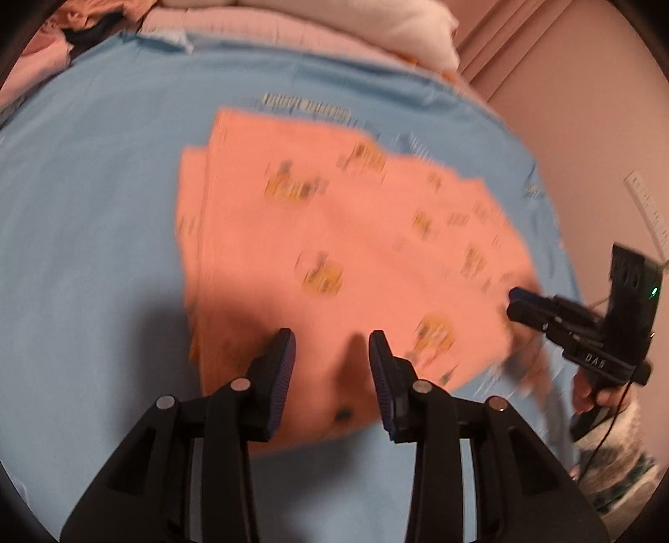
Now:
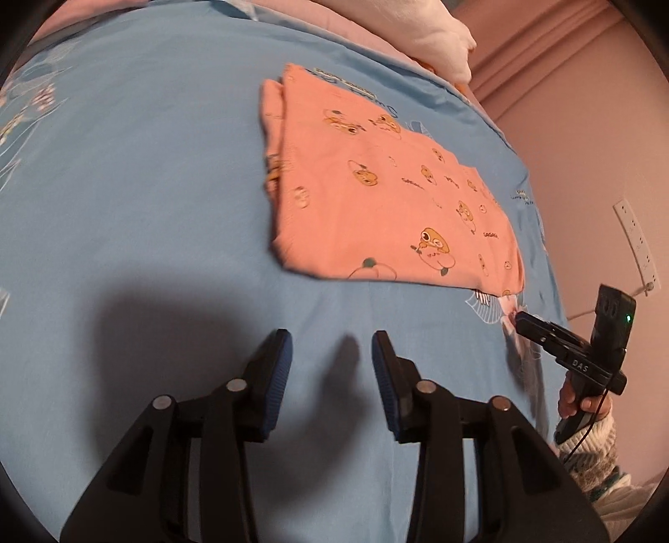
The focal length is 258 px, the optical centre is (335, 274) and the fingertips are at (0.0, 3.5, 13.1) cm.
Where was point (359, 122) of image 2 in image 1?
[320, 171]
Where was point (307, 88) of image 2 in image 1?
[244, 141]
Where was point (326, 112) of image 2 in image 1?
[269, 172]
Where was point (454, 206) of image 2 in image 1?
[461, 262]
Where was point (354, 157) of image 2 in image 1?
[308, 246]
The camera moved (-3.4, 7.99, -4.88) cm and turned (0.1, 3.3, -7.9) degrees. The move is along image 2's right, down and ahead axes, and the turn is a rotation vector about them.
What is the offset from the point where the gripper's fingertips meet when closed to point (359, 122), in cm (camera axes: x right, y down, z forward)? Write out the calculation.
In image 1: (320, 171)
Lens distortion: too large to triangulate
Depth ≈ 22.2 cm
Right of the camera ≈ 2.4 cm
Down from the camera ≈ -15.0 cm
From the fingertips = (right, down, depth) - fingertips = (2.4, -15.0, 22.2) - (0.0, 3.5, 13.1) = (2.4, -18.5, 9.1) cm
Would the fingertips close on that exact spot? no
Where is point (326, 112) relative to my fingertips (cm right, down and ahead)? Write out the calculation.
In image 1: (269, 172)
Lens distortion: significant, but it mostly cancels in the depth
Without the rotation = (269, 172) rotated by (-0.1, -3.3, 7.9) degrees = (268, 162)
Shift in x = 268 - 326 = -58 px
Pixels from centre = 268 - 335 = -67 px
Depth = (focal length * move right - pixels from centre * move ahead) / shift = (258 * (-3.4) - (-67) * (-4.88)) / (-58) = (-877.2 - 326.96) / (-58) = -1204.16 / (-58) = 20.8 cm
Right of the camera ≈ -0.9 cm
Down from the camera ≈ -15.3 cm
From the fingertips = (right, down, depth) - fingertips = (-0.9, -15.3, 20.8) - (0.0, 3.5, 13.1) = (-0.9, -18.8, 7.7) cm
Would the fingertips close on that exact spot? no
